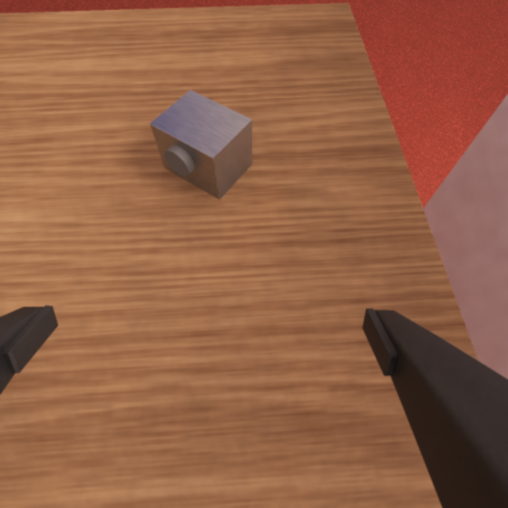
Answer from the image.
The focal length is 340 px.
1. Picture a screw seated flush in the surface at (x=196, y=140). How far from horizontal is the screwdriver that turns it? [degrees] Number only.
90
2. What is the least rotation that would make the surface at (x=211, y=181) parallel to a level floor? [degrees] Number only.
90
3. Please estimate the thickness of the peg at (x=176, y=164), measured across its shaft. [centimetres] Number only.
2.5
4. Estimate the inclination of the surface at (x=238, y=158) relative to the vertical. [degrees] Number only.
0
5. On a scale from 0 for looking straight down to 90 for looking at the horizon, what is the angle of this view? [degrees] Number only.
28
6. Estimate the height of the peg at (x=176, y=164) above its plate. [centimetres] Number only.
0.7
